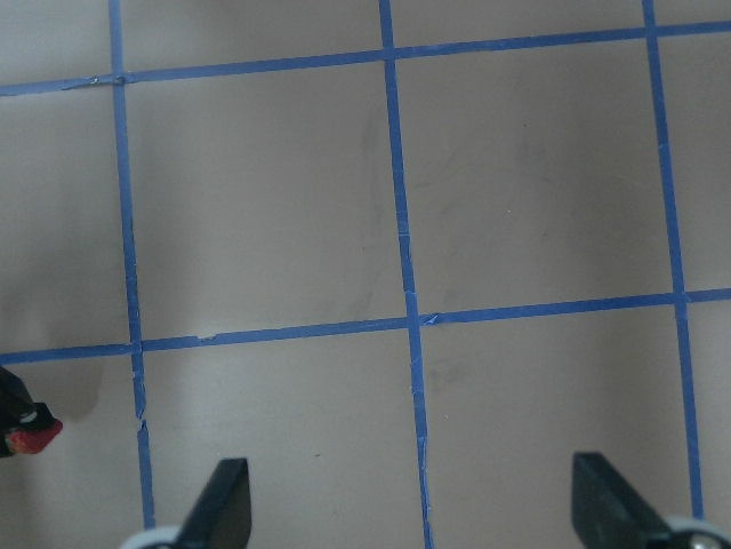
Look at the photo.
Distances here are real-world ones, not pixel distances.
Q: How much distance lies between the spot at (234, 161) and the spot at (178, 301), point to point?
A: 13.1 cm
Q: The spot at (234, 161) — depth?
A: 46.5 cm
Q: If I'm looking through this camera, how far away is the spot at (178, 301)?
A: 46.3 cm
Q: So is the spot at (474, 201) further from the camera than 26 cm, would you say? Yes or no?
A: yes
